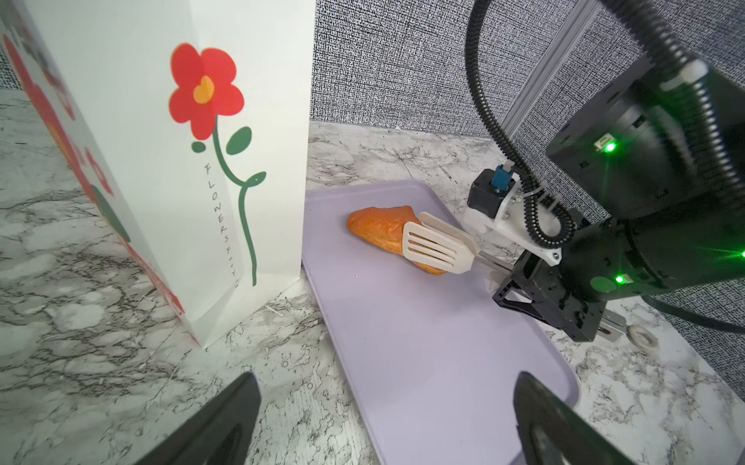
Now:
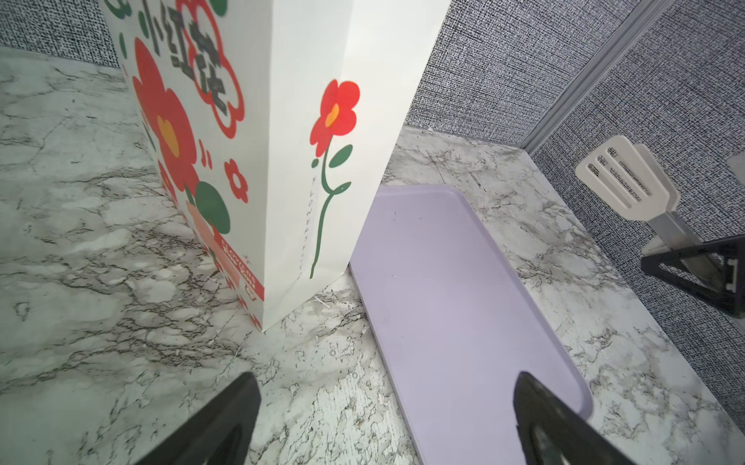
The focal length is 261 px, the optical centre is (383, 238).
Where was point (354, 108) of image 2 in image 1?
[234, 83]
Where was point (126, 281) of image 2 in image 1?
[45, 309]
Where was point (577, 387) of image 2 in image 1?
[562, 374]
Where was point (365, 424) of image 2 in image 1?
[321, 438]
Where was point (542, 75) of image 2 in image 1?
[504, 63]
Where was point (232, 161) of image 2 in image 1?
[85, 148]
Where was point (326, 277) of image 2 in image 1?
[276, 283]
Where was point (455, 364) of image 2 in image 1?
[424, 362]
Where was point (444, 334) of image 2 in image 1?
[411, 332]
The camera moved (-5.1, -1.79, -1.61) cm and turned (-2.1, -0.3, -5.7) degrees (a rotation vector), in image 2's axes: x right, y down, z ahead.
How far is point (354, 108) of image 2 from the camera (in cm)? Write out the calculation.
Match in image 1: (234, 83)
Lens distortion: small, but non-square pixels can throw off triangulation
Estimated depth: about 14.5 cm
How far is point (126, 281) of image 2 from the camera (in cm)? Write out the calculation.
Match in image 1: (45, 309)
Lens distortion: small
Corrected for the turn = (45, 309) rotated by (2.1, 0.3, 5.7) degrees = (46, 265)
Parallax in x = 46 - 126 = -80 px
Pixels from centre = 46 - 383 = -337 px
Depth = (focal length * move right - pixels from centre * move ahead) / parallax = (261 * (-5.1) - (-337) * (-1.61)) / (-80) = (-1331.1 - 542.57) / (-80) = -1873.67 / (-80) = 23.4 cm
